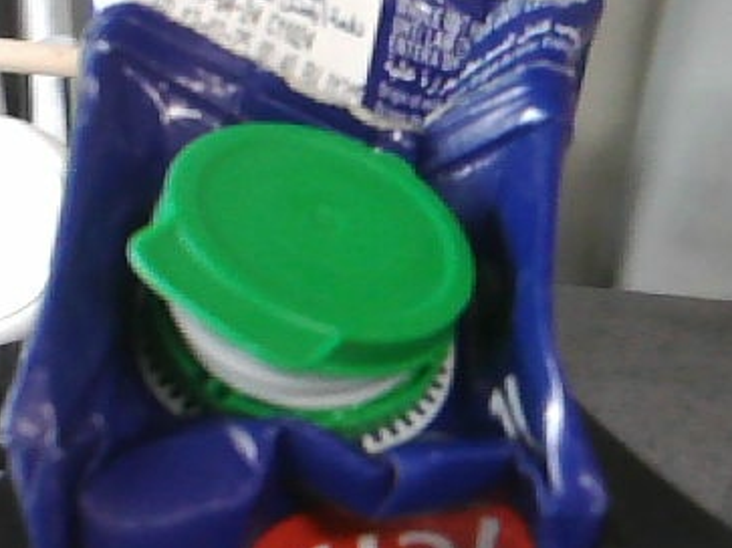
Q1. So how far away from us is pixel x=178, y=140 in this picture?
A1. 9.3 cm

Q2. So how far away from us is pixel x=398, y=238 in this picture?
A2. 8.8 cm

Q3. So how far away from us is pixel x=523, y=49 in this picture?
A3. 9.6 cm

